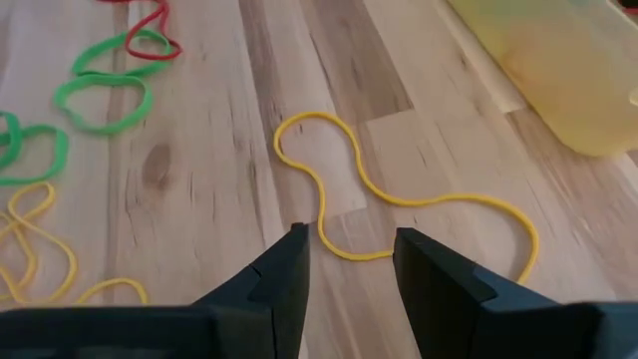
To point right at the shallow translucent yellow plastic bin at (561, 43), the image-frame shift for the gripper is up.
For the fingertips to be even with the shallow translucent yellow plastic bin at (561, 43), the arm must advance 5.8 cm.
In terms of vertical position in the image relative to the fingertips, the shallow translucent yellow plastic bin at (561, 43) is further up.
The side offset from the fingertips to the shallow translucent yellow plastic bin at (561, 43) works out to 9.3 cm to the right.
